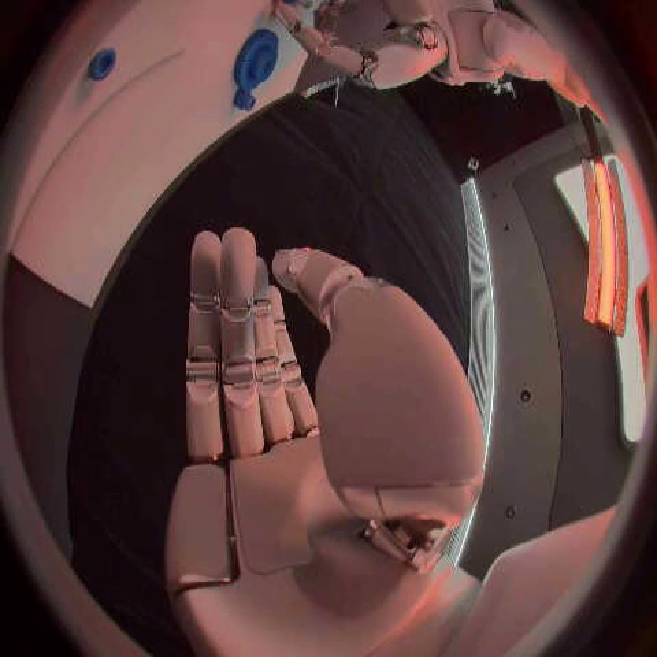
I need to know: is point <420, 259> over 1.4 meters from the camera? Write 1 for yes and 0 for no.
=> 0
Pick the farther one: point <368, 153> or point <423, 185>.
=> The more distant is point <423, 185>.
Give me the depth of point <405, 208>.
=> Its depth is about 0.977 meters.
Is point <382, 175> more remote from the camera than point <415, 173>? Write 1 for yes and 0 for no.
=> 0
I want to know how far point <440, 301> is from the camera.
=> Its depth is about 1.119 meters.
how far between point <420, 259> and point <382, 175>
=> Approximately 0.464 meters.
